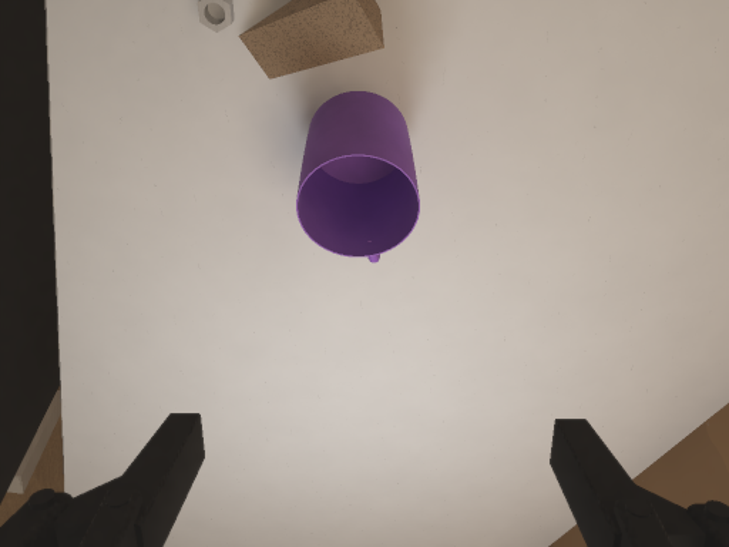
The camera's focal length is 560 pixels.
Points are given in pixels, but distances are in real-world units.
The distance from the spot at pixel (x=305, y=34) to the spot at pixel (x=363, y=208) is 16.6 centimeters.
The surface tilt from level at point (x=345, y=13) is 37°.
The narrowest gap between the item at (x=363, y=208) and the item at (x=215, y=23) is 10.1 centimeters.
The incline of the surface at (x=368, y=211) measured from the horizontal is 89°.
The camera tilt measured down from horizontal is 49°.
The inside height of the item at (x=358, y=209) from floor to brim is 11.3 centimeters.
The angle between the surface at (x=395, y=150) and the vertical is 0°.
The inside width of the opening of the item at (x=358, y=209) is 9.7 centimeters.
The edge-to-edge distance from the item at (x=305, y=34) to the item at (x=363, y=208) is 4.1 centimeters.
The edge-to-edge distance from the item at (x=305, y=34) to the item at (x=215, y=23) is 1.2 centimeters.
